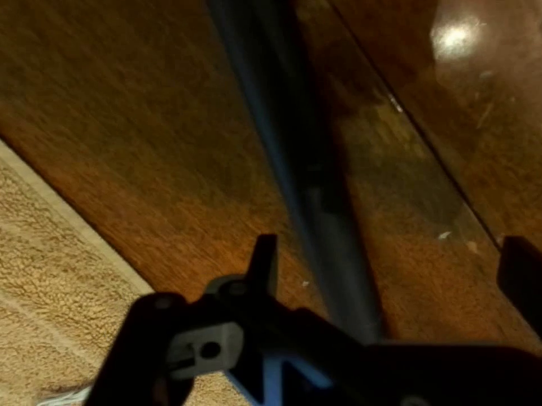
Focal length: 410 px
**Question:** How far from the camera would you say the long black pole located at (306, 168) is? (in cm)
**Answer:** 16 cm

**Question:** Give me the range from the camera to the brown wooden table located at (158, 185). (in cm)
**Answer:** 19 cm

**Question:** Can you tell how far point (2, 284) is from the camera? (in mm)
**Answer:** 224 mm

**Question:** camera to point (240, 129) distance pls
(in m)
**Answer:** 0.17 m

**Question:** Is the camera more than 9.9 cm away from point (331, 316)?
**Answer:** Yes

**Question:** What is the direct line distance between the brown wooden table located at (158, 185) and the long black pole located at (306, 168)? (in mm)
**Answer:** 68 mm

